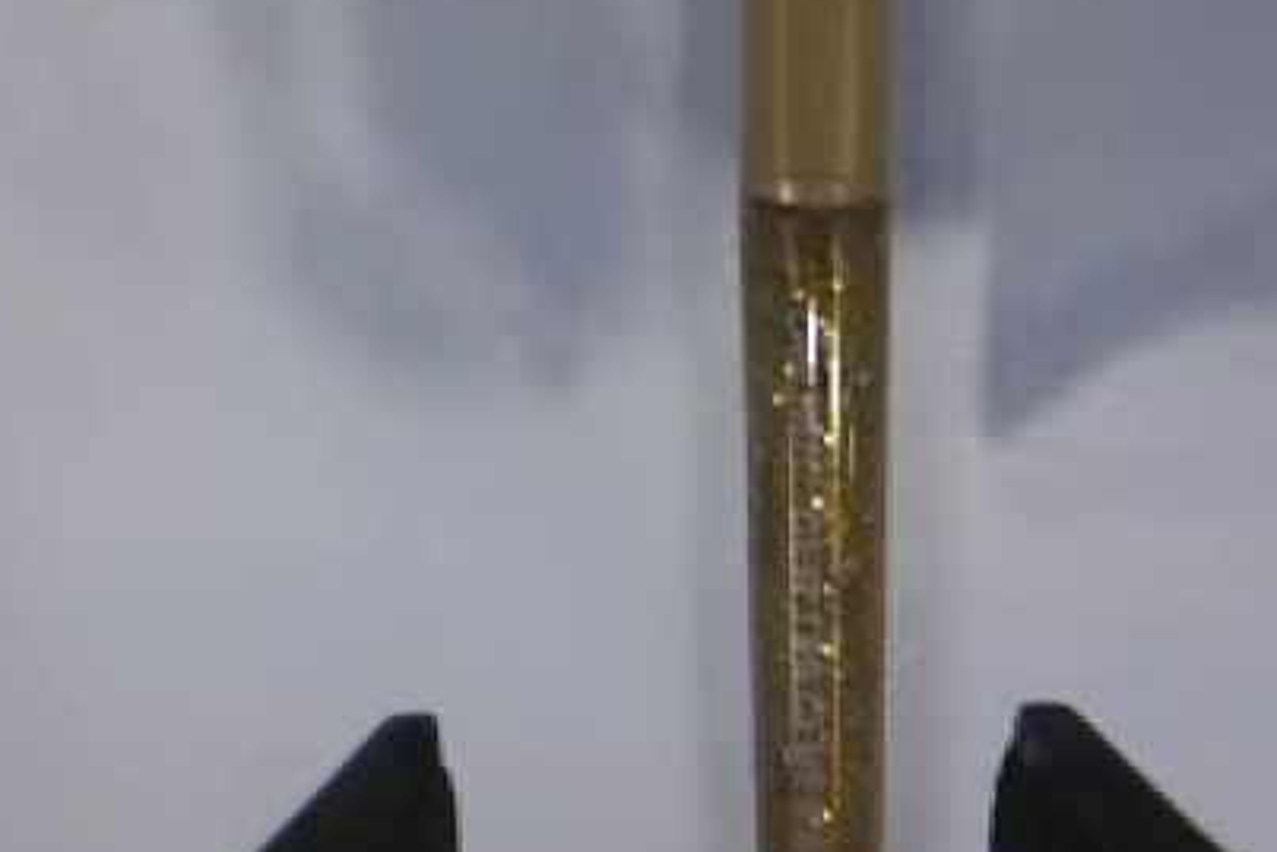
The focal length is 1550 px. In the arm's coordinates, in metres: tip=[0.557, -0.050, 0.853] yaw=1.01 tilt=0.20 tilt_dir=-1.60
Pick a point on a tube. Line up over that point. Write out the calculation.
Tube: at (815, 394)
Spot straight below the gripper: (772, 496)
Error right in the picture: about 0.004 m
Error up in the picture: about 0.011 m
Picture right, in the arm's axes = (cos(yaw), sin(yaw)) = (cos(1.01), sin(1.01)) = (0.532, 0.847)
Picture up, in the arm's axes = (-sin(yaw), cos(yaw)) = (-0.847, 0.532)
Move = error right * picture right + error up * picture up = 0.004 * (0.532, 0.847) + 0.011 * (-0.847, 0.532) = (-0.007, 0.009) m
New position = tip + move = (0.557, -0.050) + (-0.007, 0.009) = (0.550, -0.041) m
Distance to move = sqrt((-0.007)^2 + 0.009^2) = 0.011 m
Lined up to begin with (within 0.02 m)? 0.011 < 0.02, so yes
